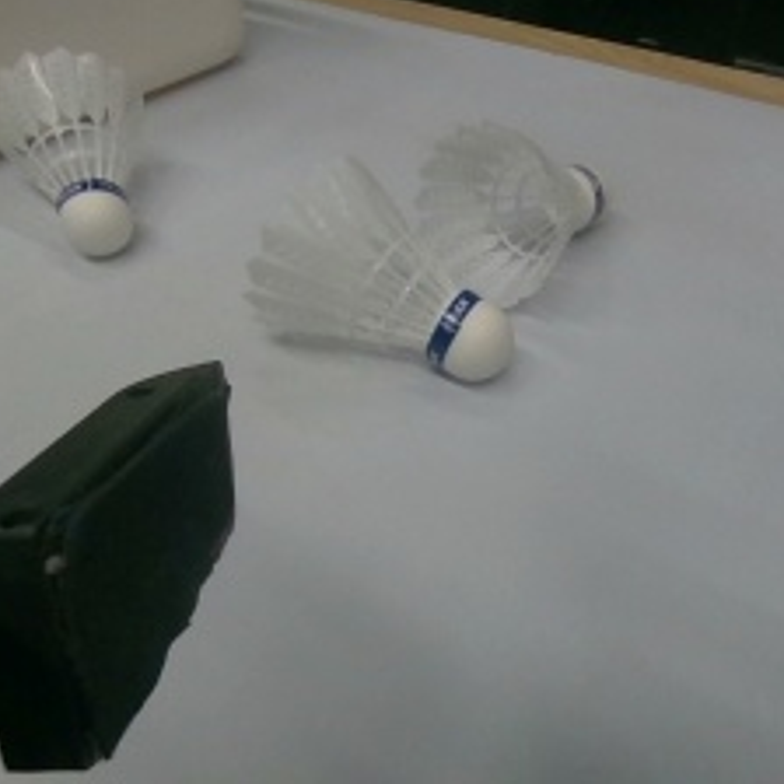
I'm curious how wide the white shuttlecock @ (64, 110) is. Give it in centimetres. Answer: approximately 5.7 cm
